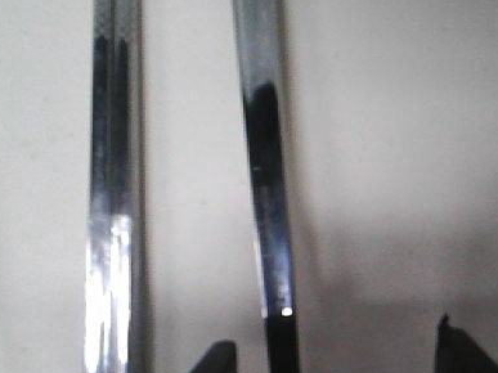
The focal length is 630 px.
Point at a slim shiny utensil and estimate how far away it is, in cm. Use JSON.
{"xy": [115, 291], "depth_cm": 13.7}
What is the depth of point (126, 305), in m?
0.14
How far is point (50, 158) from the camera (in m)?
0.14
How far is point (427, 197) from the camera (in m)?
0.13
